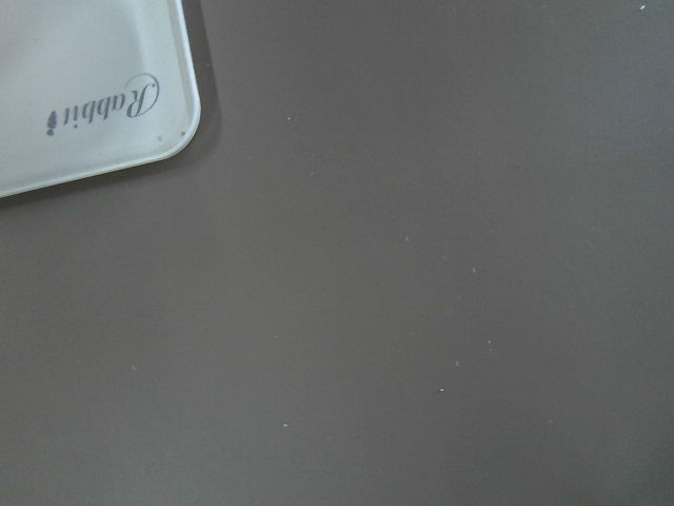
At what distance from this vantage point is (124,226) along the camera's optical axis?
1.124 ft

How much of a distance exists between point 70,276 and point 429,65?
0.287 m

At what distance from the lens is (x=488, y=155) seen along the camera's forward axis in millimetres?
312

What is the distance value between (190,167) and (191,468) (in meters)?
0.210

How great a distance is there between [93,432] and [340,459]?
0.179 m

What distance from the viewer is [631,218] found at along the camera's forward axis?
0.303 m

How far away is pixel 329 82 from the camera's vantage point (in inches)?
12.67

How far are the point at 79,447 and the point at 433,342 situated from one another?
265mm

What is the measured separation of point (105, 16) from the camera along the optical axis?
0.334m

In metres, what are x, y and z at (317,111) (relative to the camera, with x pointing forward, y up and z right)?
(0.323, 0.095, -0.013)

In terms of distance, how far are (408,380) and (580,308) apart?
0.118 metres

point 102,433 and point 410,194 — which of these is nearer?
point 410,194

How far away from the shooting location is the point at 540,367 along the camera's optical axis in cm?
31.3

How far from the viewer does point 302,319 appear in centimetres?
33.0

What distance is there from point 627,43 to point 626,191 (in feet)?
0.297

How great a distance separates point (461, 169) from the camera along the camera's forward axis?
1.030 ft

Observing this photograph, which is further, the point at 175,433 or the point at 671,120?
the point at 175,433

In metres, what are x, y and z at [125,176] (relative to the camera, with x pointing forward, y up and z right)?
(0.341, 0.055, -0.147)

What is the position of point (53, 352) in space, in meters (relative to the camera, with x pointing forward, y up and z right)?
(0.353, -0.070, -0.205)

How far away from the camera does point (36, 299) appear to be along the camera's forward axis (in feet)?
1.157

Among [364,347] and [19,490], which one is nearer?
[364,347]
